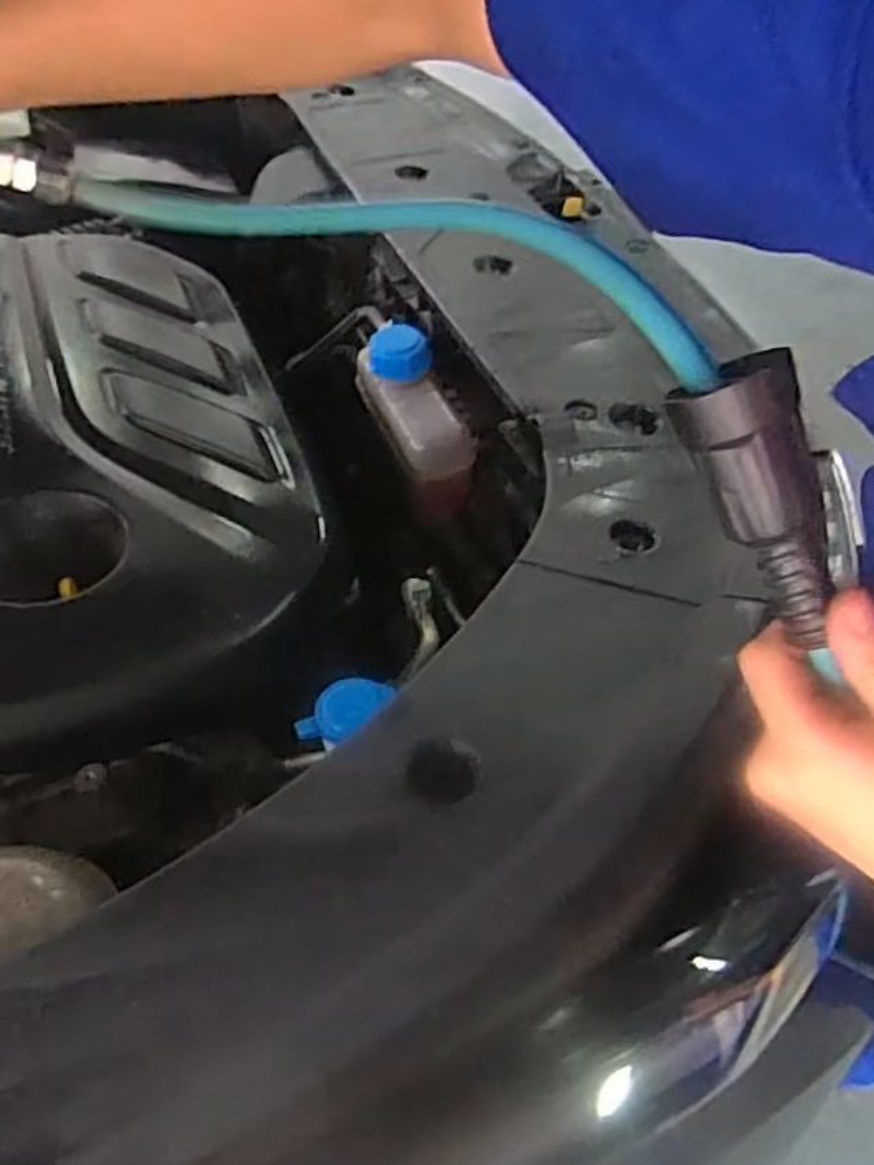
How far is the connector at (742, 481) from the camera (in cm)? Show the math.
Endpoints: (734, 360), (808, 652)
True size: about 10.3 cm
Size in the image = sqrt((808 - 734)^2 + (652 - 360)^2) = 301 px
Focal length: about 840 px
Distance from the camera = focal length * true size / size in the image = 840 * 10.3 / 301 = 28.7 cm
